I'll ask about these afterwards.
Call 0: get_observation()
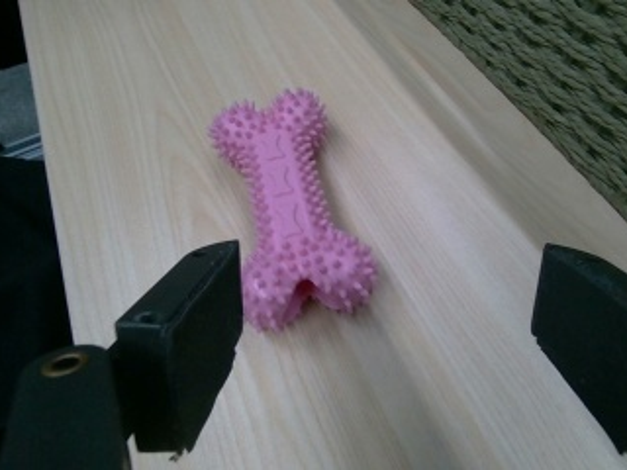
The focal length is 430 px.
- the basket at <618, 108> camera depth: 0.16 m
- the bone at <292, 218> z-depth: 0.17 m
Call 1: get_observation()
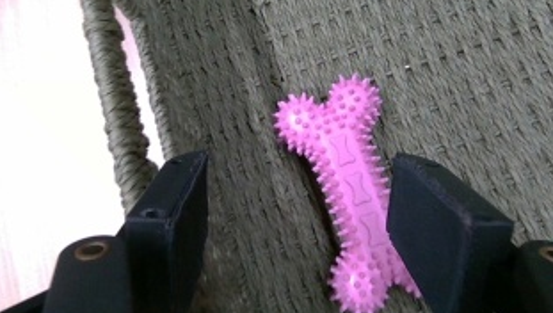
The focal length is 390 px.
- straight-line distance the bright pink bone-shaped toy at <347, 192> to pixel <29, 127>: 0.22 m
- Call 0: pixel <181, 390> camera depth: 0.07 m
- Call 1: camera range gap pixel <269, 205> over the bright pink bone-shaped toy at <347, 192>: 0.03 m
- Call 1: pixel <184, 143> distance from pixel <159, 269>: 0.12 m
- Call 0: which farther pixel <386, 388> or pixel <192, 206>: Pixel <192, 206>
